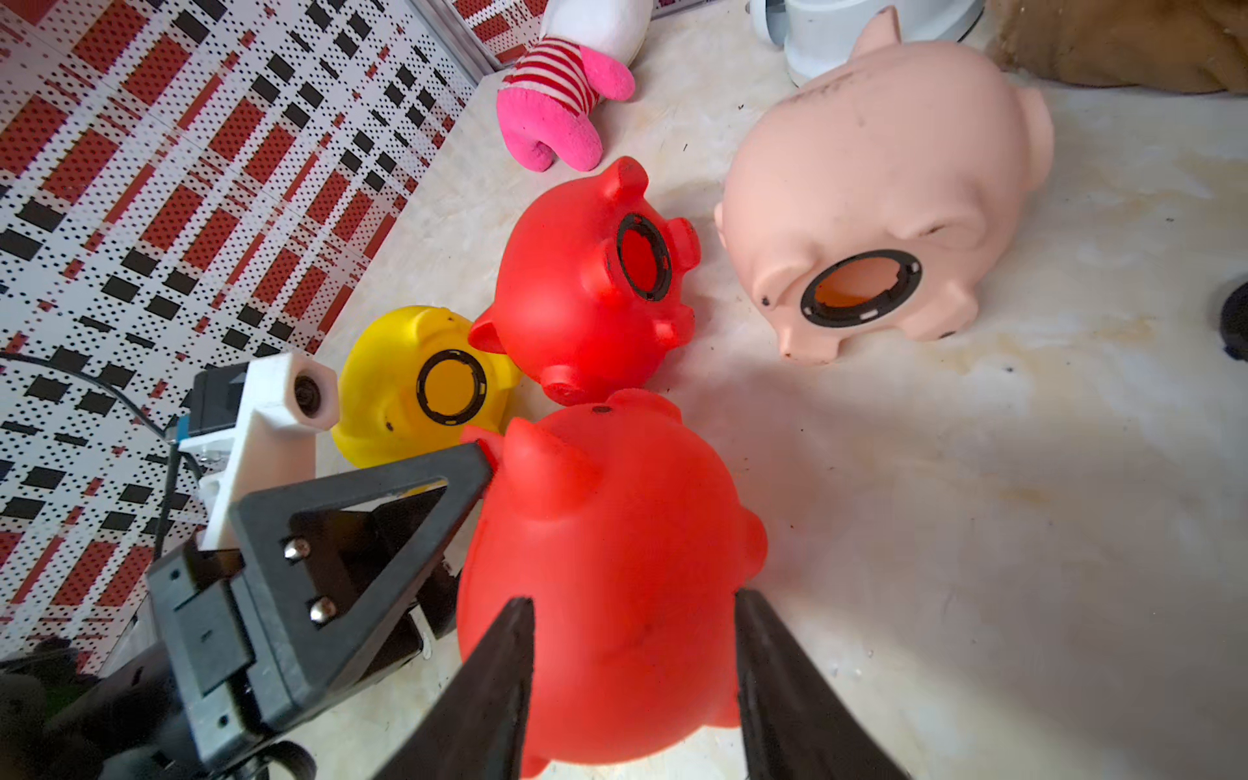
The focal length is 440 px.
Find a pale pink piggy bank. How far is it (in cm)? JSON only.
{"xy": [881, 177], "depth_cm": 14.9}
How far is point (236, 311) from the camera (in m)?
0.54
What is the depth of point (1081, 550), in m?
0.15
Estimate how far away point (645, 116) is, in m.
0.39
